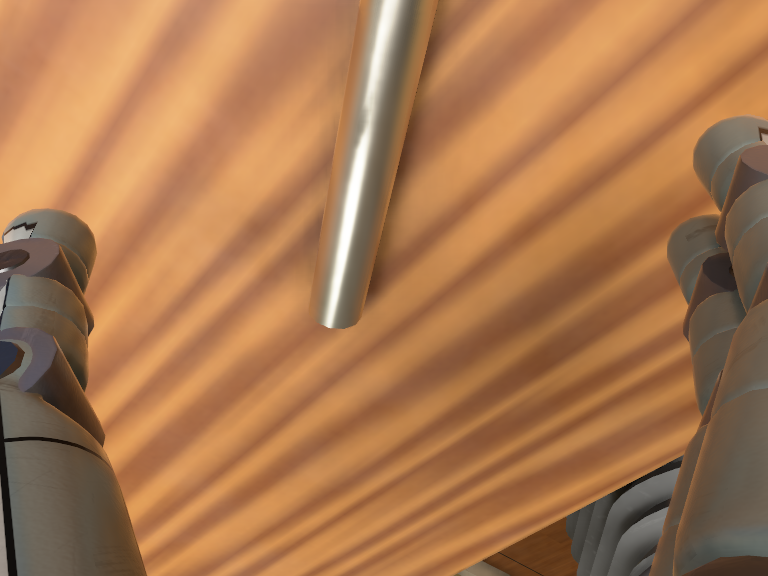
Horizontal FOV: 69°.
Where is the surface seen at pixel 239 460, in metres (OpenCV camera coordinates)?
(-0.071, 0.085, 0.274)

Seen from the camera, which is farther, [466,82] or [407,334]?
[407,334]

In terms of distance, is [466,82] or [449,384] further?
[449,384]

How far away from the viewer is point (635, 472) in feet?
0.913

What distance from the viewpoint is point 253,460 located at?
0.274 metres

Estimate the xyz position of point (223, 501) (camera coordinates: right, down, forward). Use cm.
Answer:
(-8.5, 11.3, 29.5)

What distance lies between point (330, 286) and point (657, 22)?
0.124 metres

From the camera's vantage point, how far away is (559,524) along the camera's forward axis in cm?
166.0

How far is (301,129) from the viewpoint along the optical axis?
0.577ft

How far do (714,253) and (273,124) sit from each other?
127mm

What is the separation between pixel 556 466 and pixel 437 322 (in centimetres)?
11.2

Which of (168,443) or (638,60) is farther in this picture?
(168,443)

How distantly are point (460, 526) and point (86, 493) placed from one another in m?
0.276

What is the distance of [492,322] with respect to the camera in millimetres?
222

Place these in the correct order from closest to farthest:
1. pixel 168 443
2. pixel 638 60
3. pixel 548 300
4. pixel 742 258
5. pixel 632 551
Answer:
pixel 742 258 < pixel 638 60 < pixel 548 300 < pixel 168 443 < pixel 632 551

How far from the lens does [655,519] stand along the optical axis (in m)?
0.437

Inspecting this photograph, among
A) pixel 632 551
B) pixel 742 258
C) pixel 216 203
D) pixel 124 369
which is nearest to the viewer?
pixel 742 258

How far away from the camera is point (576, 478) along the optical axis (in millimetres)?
281

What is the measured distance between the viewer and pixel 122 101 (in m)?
0.171

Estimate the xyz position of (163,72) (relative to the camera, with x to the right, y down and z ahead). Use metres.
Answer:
(-0.065, -0.064, 0.166)

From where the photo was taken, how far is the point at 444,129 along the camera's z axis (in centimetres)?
17.6

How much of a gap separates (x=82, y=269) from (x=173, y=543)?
257 millimetres

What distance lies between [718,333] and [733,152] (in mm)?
35
